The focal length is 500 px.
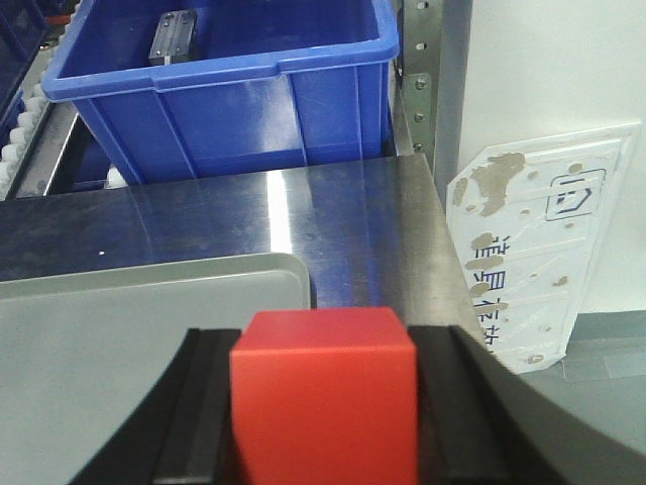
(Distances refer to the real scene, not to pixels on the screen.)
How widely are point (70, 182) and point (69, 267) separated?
215 mm

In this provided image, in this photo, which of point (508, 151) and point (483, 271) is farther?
point (483, 271)

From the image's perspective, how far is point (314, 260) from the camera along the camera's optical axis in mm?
451

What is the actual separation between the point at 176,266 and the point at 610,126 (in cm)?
71.6

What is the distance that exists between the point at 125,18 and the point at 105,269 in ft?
1.207

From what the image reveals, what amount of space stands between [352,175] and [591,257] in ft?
2.310

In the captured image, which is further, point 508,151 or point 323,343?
point 508,151

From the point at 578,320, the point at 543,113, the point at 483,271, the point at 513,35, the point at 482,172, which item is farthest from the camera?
the point at 578,320

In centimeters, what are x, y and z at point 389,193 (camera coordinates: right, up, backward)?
(6.7, 3.1, -50.3)

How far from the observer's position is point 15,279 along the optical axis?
47.1 centimetres

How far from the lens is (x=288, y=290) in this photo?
424 millimetres

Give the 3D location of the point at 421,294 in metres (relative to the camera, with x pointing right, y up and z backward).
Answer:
(0.081, -0.057, -0.409)

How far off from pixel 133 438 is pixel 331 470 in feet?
0.118

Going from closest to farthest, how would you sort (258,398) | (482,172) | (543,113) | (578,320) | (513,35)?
(258,398), (513,35), (543,113), (482,172), (578,320)

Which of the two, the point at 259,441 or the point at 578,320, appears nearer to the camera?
the point at 259,441

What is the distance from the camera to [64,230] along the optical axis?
0.513 m

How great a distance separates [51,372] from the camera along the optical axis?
394 millimetres

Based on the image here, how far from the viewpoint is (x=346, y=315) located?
0.382 feet

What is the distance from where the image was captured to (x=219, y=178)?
0.546 metres

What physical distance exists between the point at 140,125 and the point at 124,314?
203 mm

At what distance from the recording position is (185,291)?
0.436 metres

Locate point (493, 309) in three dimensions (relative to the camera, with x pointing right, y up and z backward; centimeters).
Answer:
(36.6, -18.4, -108.3)

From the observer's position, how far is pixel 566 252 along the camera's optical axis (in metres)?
0.988
